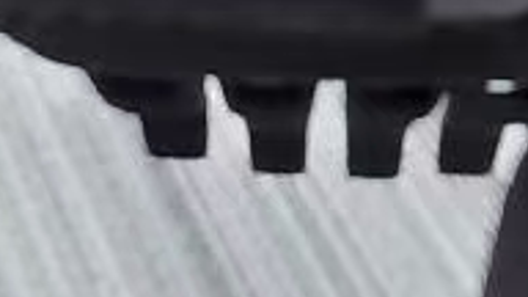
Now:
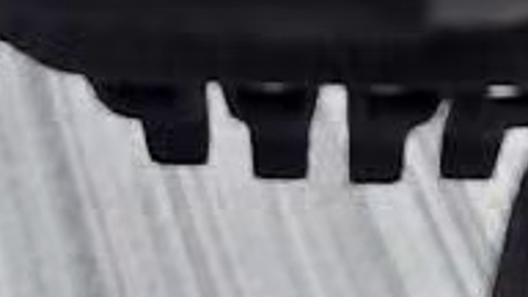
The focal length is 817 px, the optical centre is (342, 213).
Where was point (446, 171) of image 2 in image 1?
on the gripper
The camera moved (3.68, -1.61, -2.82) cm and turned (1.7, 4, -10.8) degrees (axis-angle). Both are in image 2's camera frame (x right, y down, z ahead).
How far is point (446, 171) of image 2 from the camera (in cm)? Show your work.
Same point in image 1: it moves with the camera, so can't triangulate
Depth by eye ≈ 13.3 cm
